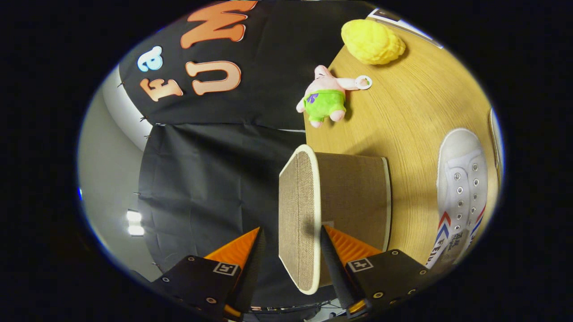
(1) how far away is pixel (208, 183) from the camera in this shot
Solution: 93.5 cm
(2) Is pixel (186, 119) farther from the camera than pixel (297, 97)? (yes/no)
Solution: yes
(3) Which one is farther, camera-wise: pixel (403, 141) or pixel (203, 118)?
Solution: pixel (203, 118)
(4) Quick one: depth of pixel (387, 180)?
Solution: 26.5 cm
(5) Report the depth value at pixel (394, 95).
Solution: 22.3 cm
